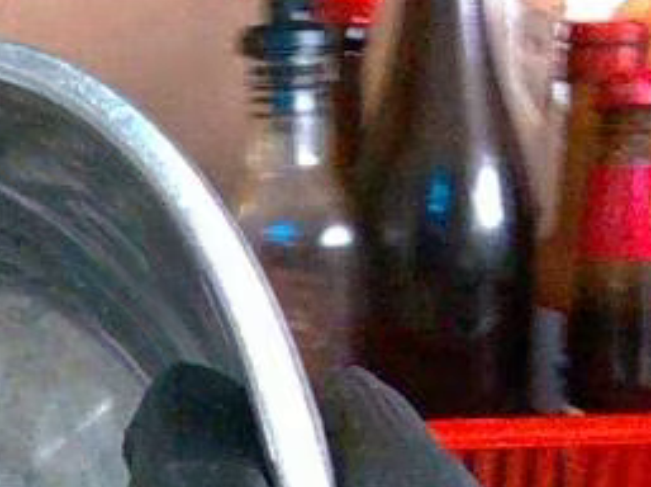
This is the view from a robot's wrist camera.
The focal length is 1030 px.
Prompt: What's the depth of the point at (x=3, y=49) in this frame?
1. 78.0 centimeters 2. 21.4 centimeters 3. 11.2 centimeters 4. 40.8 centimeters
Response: 3

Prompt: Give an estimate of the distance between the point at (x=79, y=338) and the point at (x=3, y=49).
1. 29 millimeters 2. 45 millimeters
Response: 2

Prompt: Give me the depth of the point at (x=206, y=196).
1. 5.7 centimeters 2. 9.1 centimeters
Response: 2

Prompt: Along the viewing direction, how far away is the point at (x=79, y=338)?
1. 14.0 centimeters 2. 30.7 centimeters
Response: 1

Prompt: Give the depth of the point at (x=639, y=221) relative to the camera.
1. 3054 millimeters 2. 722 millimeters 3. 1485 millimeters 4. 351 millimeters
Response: 4

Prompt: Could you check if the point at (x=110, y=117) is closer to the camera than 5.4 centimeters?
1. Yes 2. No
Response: 2

